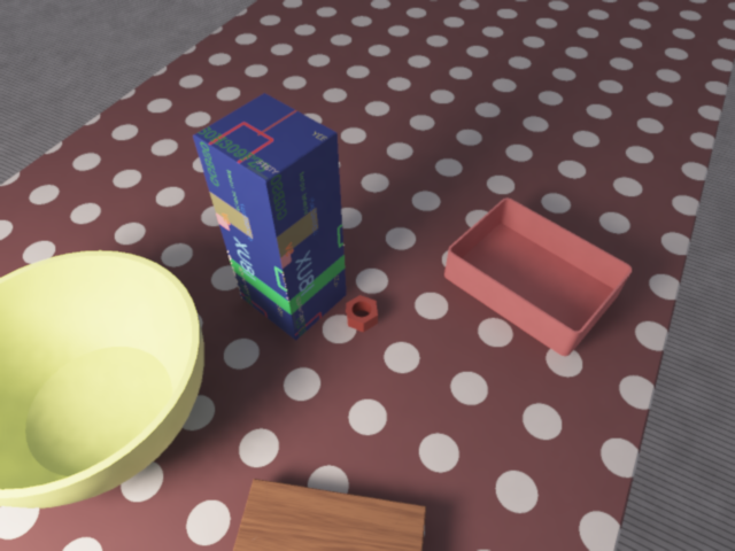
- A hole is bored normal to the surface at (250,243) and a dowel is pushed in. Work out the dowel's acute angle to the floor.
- 0°
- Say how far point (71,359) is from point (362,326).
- 238 mm
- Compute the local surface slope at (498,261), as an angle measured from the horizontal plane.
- 0°
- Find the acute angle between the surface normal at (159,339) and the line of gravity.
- 50°
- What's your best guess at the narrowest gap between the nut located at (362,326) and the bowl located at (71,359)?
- 120 mm
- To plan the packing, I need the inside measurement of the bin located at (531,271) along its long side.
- 126 mm
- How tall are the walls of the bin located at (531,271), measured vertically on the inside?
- 33 mm
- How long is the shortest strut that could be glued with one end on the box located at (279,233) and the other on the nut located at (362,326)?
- 12 mm
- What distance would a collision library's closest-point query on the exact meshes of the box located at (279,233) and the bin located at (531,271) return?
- 92 mm
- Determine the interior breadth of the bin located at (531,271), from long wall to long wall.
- 89 mm
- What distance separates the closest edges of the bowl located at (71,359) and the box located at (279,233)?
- 49 mm
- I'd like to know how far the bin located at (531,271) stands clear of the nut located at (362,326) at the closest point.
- 74 mm
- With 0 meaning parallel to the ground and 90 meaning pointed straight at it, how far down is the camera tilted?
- 51°
